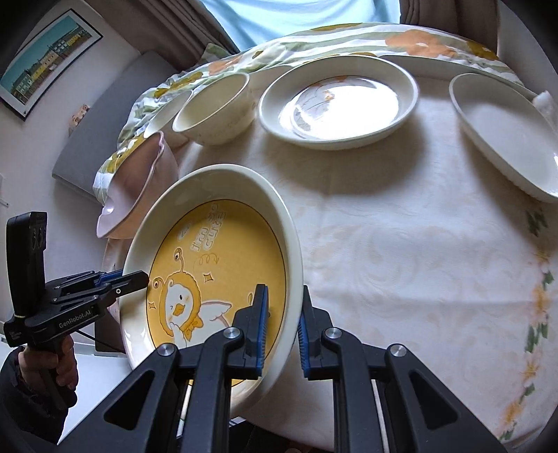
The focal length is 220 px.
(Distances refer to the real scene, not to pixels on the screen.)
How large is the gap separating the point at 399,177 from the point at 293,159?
9.9 centimetres

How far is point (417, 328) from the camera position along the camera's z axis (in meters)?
0.107

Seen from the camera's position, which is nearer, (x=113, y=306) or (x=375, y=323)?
(x=375, y=323)

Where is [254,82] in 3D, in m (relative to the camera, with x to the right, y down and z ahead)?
(-0.036, -0.228, 0.250)

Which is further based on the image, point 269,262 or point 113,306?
point 113,306

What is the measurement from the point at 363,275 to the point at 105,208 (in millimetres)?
352

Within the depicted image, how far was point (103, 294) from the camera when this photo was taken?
0.134 meters

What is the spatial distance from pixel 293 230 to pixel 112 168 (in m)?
0.961

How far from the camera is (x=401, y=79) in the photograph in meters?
0.149

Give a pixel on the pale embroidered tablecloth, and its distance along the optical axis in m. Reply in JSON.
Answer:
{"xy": [401, 243], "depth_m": 0.131}

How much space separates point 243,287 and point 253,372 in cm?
7.9

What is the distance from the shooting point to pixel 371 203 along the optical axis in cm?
14.9

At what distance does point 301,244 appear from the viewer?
0.523 feet

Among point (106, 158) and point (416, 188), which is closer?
point (416, 188)

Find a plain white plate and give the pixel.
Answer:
(506, 135)

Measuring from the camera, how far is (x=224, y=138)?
224 mm

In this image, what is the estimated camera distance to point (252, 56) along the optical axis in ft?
2.317

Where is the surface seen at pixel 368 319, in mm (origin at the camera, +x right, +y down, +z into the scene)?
(57, 52, 123)

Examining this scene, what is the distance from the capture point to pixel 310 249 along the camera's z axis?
15.5 centimetres

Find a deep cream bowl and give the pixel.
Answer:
[212, 109]
